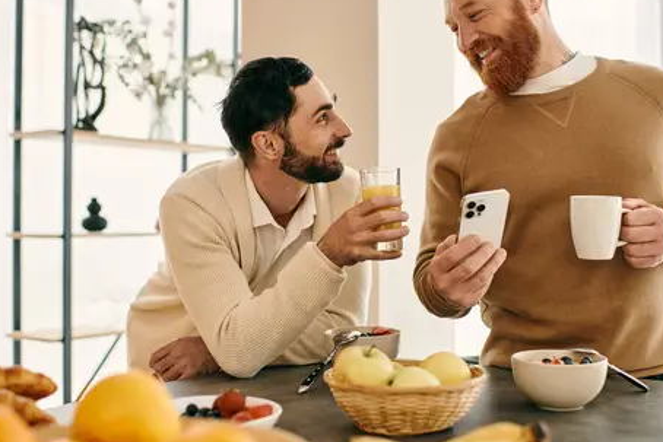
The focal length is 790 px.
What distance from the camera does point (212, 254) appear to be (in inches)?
70.1

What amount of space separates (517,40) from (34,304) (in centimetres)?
286

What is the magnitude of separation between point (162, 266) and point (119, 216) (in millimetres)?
2039

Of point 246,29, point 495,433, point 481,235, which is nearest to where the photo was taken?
point 495,433

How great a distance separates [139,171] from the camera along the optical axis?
14.0 feet

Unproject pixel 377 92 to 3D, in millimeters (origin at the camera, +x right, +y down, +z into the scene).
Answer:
(154, -429, 2632)

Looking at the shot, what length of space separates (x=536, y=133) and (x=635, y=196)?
0.87 feet

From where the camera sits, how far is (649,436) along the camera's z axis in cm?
112

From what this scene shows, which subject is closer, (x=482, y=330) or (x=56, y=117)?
(x=482, y=330)

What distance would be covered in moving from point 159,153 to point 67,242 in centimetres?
111

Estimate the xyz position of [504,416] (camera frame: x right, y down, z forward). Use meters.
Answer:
(0.28, 0.31, 1.27)

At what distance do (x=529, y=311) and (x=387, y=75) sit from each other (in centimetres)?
118

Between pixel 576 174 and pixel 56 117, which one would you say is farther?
pixel 56 117

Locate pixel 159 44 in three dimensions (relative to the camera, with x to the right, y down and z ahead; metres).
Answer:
(-0.94, -0.97, 4.33)

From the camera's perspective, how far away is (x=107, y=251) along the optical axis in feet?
13.6

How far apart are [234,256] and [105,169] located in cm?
247

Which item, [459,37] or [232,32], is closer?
[459,37]

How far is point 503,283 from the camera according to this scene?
1811 millimetres

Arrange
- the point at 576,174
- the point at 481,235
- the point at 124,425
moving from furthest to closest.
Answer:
the point at 576,174 → the point at 481,235 → the point at 124,425

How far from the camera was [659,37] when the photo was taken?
112 inches

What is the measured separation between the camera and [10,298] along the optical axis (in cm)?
385

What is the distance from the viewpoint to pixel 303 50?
2.82m

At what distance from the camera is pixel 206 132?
177 inches
